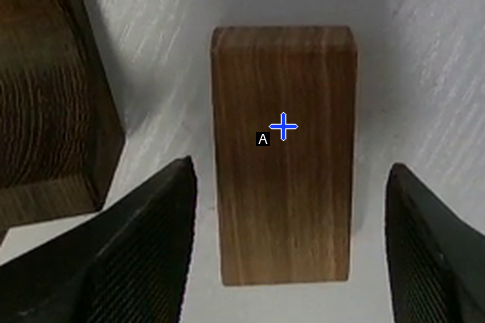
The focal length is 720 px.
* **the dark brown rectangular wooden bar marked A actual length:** 5.5 cm
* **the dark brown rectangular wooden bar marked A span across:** 2.8 cm
